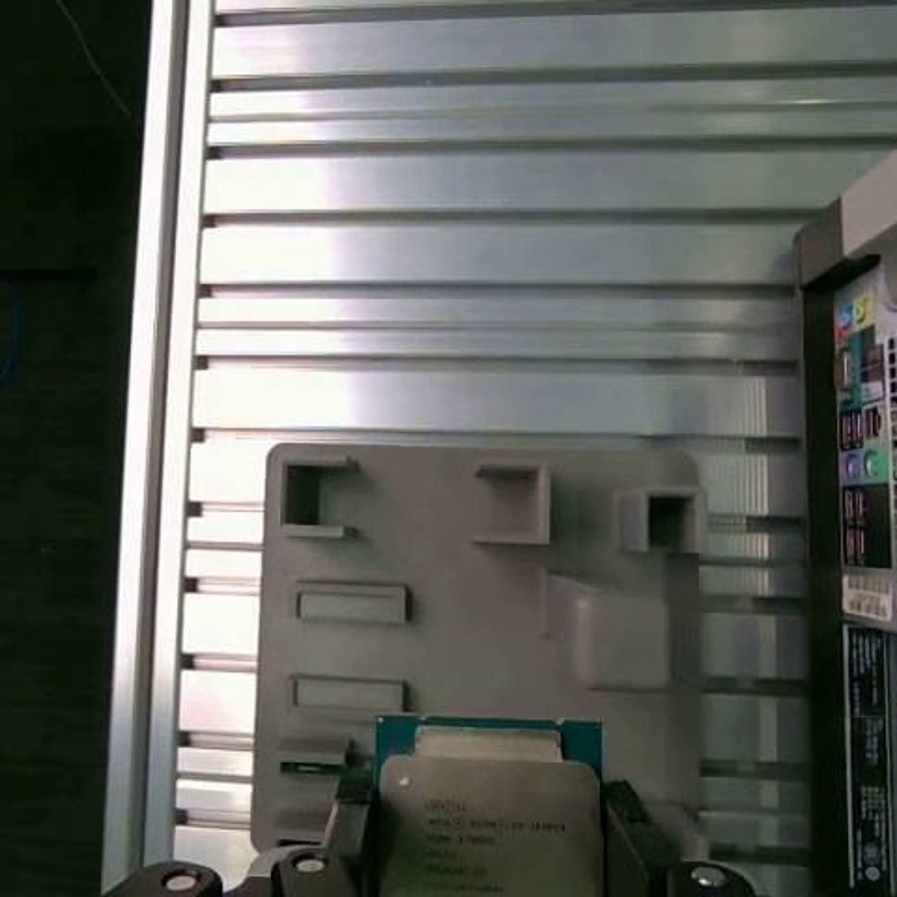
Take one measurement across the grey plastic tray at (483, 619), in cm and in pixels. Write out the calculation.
True span ≈ 21.9 cm
Opposite edges: (260, 645), (697, 654)
Span in the image = √((697 - 260)² + (654 - 645)²) = 437 px
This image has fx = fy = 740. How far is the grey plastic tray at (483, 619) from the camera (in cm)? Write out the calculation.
Distance = focal length × true span / span in the image = 740 × 21.9 / 437 = 37.1 cm
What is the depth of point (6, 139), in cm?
136.1
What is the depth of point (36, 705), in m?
1.277
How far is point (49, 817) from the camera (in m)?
1.267
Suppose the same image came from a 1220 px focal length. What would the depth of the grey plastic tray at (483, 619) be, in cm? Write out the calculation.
Distance = focal length × true span / span in the image = 1220 × 21.9 / 437 = 61.1 cm
